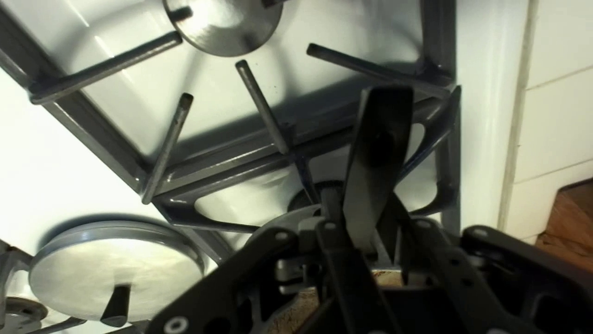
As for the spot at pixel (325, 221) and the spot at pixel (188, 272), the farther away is the spot at pixel (188, 272).
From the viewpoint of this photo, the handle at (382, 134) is 127 millimetres away.
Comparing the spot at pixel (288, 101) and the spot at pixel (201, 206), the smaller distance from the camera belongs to the spot at pixel (288, 101).
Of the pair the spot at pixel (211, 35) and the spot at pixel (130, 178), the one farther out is the spot at pixel (130, 178).
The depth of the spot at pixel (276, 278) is 119 millimetres.
